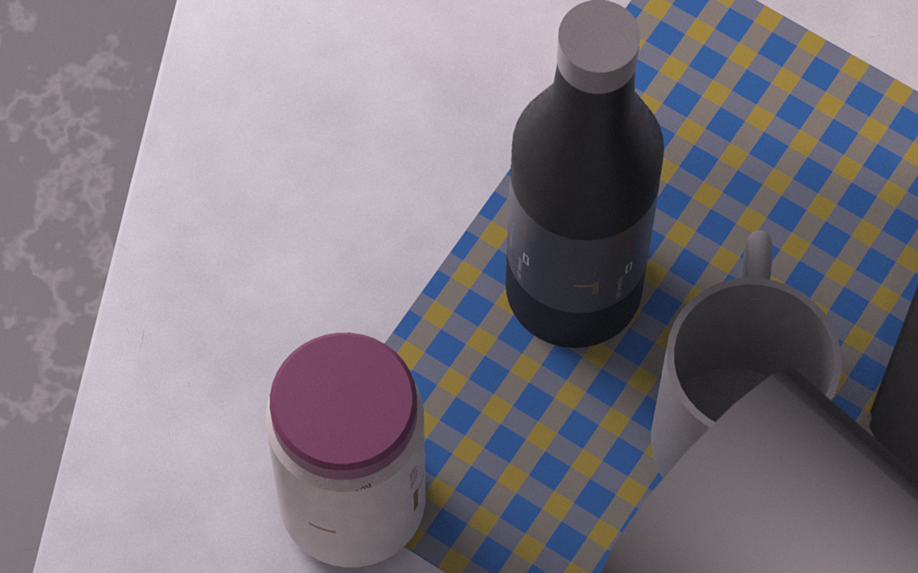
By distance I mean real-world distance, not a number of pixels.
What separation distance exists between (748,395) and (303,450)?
495mm

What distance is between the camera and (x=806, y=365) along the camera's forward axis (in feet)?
4.012

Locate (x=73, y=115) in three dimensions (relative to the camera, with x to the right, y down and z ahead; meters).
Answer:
(-0.281, -0.124, 2.145)

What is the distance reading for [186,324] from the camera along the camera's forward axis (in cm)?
127.8

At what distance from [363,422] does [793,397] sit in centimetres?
49.2

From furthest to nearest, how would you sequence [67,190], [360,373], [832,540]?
[67,190] → [360,373] → [832,540]

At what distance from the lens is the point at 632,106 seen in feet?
3.661

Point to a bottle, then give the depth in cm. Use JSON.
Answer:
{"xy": [584, 186], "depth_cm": 113.6}

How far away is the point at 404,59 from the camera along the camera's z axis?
1329 mm

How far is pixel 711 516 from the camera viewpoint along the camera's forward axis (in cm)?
63.8

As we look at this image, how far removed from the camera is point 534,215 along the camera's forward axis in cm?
116.7

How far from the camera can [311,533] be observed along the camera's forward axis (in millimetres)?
1200

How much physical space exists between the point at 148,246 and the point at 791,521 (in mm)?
694

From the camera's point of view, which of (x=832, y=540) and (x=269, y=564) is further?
(x=269, y=564)

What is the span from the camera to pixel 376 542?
1205 mm

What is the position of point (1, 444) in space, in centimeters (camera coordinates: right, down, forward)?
(-31.7, 11.0, 204.5)

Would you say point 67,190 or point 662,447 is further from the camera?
point 67,190

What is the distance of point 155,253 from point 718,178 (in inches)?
9.86
